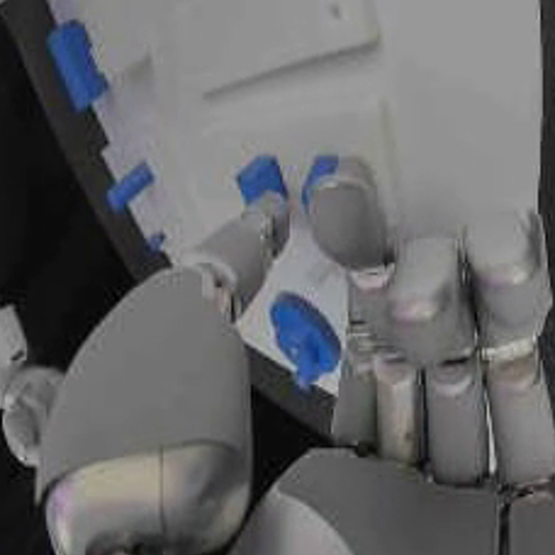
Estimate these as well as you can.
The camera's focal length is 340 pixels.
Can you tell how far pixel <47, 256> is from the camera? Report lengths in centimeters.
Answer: 71.2 cm
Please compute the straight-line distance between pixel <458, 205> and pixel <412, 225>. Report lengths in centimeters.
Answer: 2.2 cm
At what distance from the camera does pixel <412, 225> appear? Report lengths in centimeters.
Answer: 12.6 cm
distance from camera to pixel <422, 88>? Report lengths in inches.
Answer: 3.7 in
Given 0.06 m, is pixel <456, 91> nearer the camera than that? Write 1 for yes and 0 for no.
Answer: 0
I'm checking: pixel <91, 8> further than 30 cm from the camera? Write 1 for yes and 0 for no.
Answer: 0
